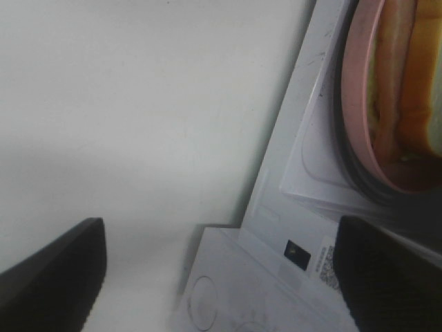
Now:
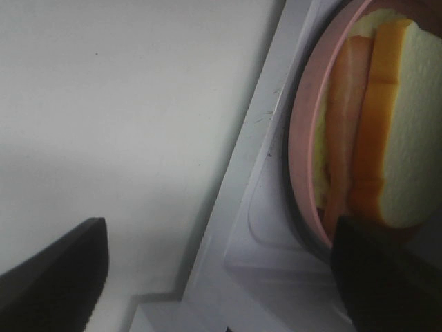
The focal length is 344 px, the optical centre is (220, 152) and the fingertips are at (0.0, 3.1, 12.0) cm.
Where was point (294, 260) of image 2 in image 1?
[344, 195]
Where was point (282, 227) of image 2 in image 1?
[333, 165]
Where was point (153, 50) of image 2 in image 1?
out of view
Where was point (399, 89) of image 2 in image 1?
out of view
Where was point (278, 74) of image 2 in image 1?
[328, 18]
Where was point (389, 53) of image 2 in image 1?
out of view
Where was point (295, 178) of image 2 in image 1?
[348, 110]
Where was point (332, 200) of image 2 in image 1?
[380, 135]
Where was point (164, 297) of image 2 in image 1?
[224, 226]
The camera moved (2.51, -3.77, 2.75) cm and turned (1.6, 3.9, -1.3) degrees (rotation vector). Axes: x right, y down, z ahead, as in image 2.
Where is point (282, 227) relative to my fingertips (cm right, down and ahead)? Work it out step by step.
Same point in image 1: (333, 165)
Lens distortion: small
With the camera's turn undone = (333, 165) rotated by (-1.6, -3.9, 1.3) degrees = (307, 177)
Disparity in y = 177 - 227 = -50 px
Pixels from centre = 177 - 152 = 25 px
Depth = (focal length * move down - pixels from centre * move ahead) / disparity = (344 * (-3.77) - 25 * 2.75) / (-50) = (-1296.88 - 68.75) / (-50) = -1365.63 / (-50) = 27.3 cm
Right of the camera = (x - centre x) * depth / focal length = (282 - 220) * 27.3 / 344 = 4.9 cm
Down from the camera = (y - centre y) * depth / focal length = (227 - 152) * 27.3 / 344 = 6.0 cm
From the fingertips = (right, down, depth) - fingertips = (4.9, 6.0, 27.3) - (0.0, 3.1, 12.0) = (4.9, 2.9, 15.3) cm
If I closed now, would that point be between the fingertips? no
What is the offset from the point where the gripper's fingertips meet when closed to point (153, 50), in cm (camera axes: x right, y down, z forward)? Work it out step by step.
Same point in image 1: out of view, so can't triangulate
Depth by eye ~ 23.5 cm
Right of the camera = (x - centre x) * depth / focal length = (153 - 220) * 23.5 / 344 = -4.6 cm
Down from the camera = (y - centre y) * depth / focal length = (50 - 152) * 23.5 / 344 = -7.0 cm
From the fingertips = (right, down, depth) - fingertips = (-4.6, -7.0, 23.5) - (0.0, 3.1, 12.0) = (-4.6, -10.1, 11.5) cm
If I closed now, would that point be between the fingertips? no
